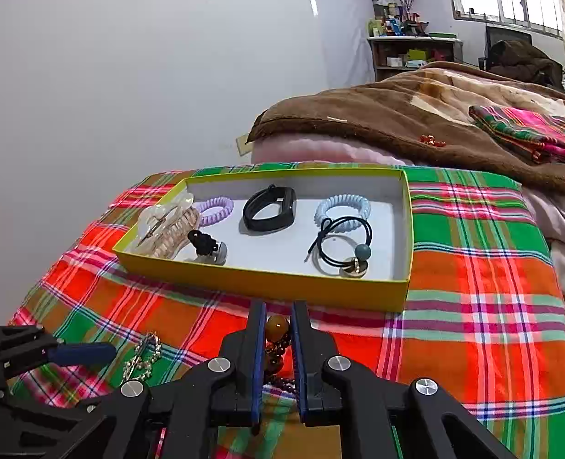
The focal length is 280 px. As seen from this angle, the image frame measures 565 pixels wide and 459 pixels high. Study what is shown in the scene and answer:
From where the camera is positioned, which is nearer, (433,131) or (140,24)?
(433,131)

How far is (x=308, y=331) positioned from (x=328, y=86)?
184.1cm

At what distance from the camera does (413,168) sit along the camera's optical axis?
12.84 inches

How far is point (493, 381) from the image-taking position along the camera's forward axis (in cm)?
11.4

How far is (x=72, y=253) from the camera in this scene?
0.33m

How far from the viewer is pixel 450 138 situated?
47.2 cm

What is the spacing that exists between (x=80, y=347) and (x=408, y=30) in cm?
252.8

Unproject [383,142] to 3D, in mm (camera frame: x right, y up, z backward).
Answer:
(173, 149, -444)

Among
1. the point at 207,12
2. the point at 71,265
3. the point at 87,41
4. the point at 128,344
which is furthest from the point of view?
the point at 207,12

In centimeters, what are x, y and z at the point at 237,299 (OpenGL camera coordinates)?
(-3.6, -5.5, -21.8)

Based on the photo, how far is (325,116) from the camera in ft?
1.68

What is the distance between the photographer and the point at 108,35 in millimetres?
689

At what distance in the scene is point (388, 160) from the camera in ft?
1.44

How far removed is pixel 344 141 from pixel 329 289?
363 mm

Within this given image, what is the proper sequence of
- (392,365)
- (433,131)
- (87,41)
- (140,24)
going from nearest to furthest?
(392,365), (433,131), (87,41), (140,24)

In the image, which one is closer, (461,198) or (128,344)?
(128,344)

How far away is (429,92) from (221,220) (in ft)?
2.34

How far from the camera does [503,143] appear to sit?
43.9 centimetres

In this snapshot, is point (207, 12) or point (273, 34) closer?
point (207, 12)

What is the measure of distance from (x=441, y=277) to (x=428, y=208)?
9.2 centimetres

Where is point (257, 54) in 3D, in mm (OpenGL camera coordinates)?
(-116, 864, -1197)

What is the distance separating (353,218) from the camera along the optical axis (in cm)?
23.9

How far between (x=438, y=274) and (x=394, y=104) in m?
0.51
